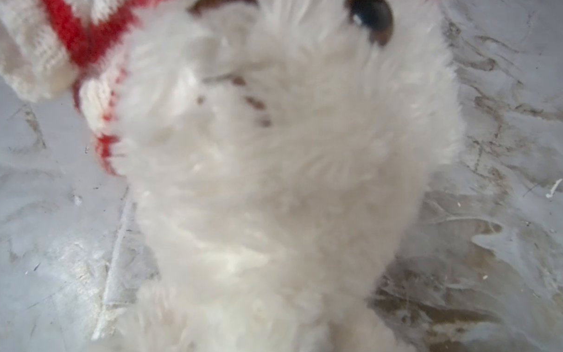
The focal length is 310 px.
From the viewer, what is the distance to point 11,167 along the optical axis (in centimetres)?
17.6

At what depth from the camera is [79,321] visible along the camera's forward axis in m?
0.153

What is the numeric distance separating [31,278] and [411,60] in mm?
199

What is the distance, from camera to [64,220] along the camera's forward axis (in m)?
0.169

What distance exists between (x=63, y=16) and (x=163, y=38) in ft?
0.111

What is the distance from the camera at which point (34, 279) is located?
157 millimetres

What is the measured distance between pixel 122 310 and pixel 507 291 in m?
0.210

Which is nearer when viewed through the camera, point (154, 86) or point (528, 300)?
point (154, 86)

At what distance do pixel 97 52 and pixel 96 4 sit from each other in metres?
0.011

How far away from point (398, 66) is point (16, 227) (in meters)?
0.204

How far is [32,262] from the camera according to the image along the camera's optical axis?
16.0 centimetres

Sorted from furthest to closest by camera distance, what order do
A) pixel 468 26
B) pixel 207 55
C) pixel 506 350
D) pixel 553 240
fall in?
pixel 468 26, pixel 553 240, pixel 506 350, pixel 207 55

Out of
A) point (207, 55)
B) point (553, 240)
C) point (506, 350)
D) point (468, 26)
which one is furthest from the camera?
point (468, 26)

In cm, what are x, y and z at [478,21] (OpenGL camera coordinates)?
(14.9, 11.0, -25.3)

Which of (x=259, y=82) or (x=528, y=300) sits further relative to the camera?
(x=528, y=300)

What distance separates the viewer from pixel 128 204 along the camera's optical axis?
17.6cm

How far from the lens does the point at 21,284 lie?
0.156m

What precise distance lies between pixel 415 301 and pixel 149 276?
0.476ft

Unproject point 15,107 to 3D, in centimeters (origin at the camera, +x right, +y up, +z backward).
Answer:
(-17.1, 4.1, -19.0)

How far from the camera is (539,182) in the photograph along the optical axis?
209 mm

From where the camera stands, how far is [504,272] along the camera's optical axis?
0.186 m

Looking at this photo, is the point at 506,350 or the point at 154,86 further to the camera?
the point at 506,350

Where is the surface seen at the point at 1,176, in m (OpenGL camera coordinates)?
(-0.166, 0.000, -0.174)
